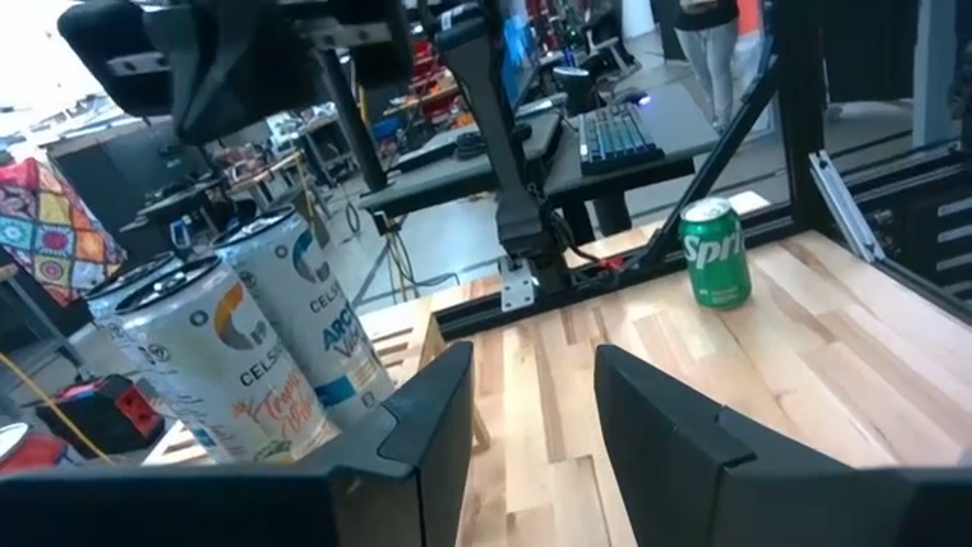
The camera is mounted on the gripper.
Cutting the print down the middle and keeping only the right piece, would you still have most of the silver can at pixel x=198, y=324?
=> no
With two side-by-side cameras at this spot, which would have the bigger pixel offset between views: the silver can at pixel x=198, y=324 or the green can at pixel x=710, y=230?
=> the silver can
